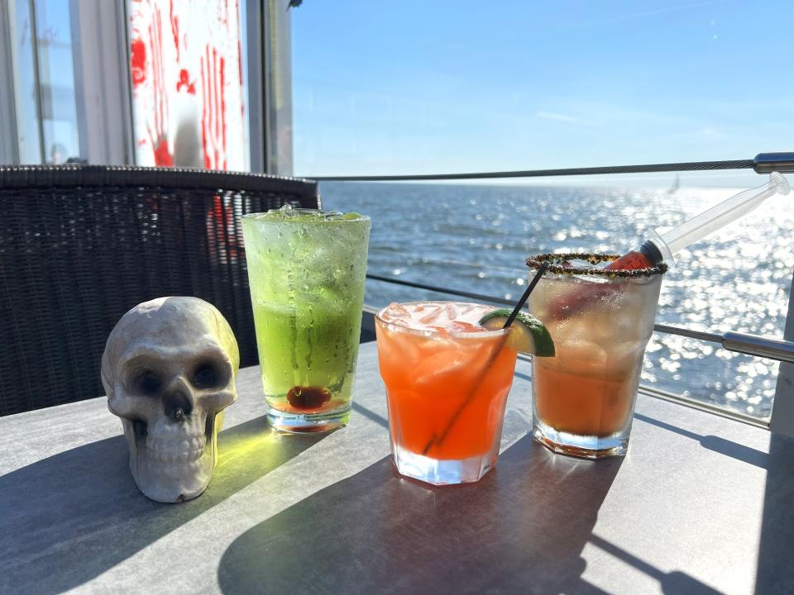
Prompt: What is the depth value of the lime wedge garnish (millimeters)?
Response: Somewhere near 433 millimetres.

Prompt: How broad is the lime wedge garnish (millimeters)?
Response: The lime wedge garnish: about 22 millimetres.

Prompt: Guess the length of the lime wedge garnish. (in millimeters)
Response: About 44 millimetres, I think.

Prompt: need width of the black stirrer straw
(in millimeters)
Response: 4 millimetres or so.

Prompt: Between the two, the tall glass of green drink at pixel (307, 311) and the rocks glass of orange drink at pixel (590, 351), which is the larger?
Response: The tall glass of green drink comes out bigger.

